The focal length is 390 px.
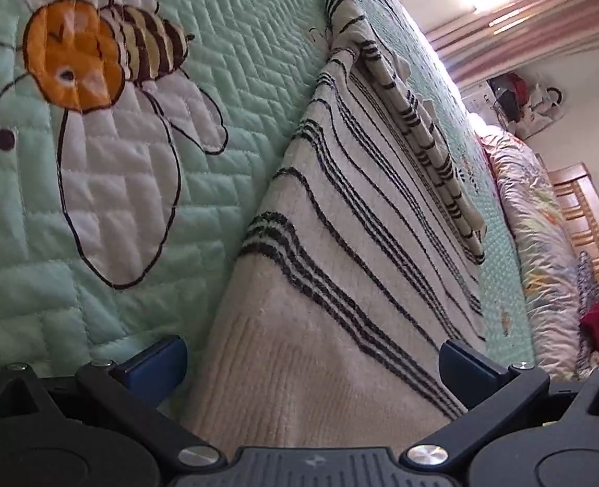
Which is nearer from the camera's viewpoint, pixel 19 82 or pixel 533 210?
pixel 19 82

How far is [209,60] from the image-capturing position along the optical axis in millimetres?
214

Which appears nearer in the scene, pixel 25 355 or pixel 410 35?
pixel 25 355

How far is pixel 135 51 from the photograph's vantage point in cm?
16.4

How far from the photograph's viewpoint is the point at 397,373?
0.807 feet

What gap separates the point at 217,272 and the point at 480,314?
419mm

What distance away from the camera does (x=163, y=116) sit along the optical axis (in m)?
0.167

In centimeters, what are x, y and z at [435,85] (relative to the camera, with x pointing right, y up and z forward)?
(42.7, 50.2, 111.3)

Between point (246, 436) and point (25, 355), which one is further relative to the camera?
point (246, 436)

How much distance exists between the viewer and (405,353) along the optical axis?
264 millimetres

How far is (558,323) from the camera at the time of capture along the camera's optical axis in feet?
3.236

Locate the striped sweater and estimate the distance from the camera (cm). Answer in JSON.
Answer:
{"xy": [351, 224], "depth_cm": 25.1}

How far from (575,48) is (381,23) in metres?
2.243

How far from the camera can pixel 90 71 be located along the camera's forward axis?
0.451ft

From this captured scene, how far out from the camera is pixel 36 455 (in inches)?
2.02

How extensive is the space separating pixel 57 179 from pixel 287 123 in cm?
17.4

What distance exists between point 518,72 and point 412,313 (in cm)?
269.5

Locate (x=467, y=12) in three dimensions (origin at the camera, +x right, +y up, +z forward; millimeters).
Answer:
(1092, 1532, 2079)
